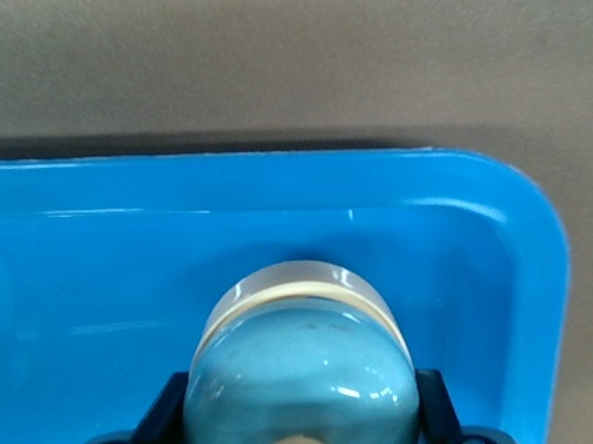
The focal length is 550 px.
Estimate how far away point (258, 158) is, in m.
0.128
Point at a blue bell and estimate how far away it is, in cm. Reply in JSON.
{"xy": [302, 413], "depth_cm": 11.8}
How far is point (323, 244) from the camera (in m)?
0.167
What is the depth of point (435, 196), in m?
0.133
